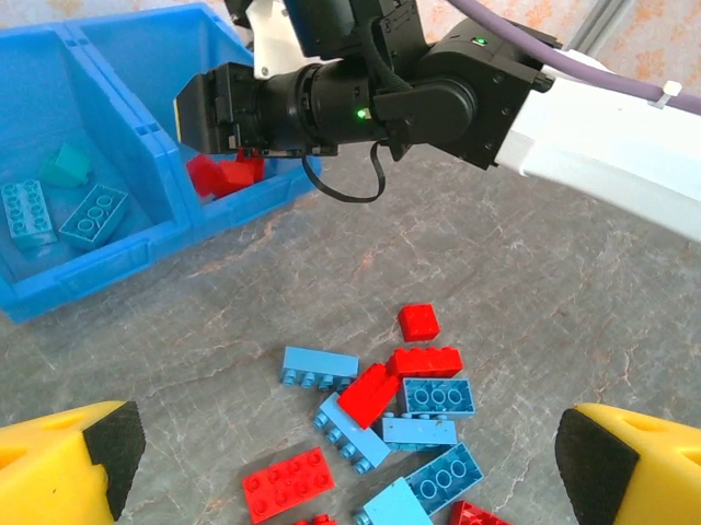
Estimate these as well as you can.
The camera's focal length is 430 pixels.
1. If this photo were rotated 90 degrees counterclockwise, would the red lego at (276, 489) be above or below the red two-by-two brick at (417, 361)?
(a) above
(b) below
b
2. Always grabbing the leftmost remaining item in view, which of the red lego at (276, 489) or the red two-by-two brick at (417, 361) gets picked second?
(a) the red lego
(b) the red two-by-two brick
b
